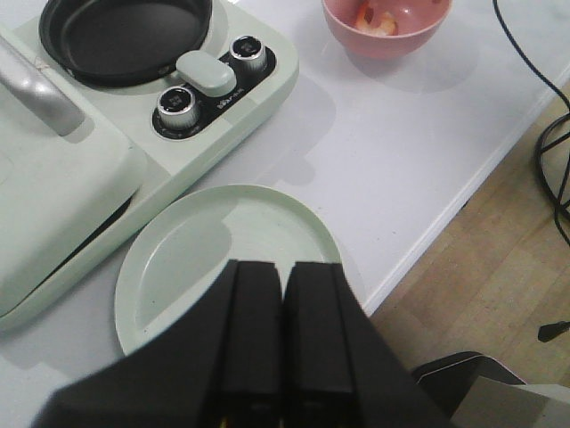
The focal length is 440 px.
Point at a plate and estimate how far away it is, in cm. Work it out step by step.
Location: (242, 222)
Opposite edges: (116, 292), (310, 210)
Size in pixels = √((310 - 116)² + (292 - 210)²) = 211 px
Actual size ≈ 17.2 cm
Distance = focal length · actual size / size in pixels = 440 · 17.2 / 211 = 35.9 cm
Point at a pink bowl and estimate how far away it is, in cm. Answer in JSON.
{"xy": [419, 18], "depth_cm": 49.0}
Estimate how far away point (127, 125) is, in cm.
38.2
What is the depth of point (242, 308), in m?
0.093
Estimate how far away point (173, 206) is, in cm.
38.1
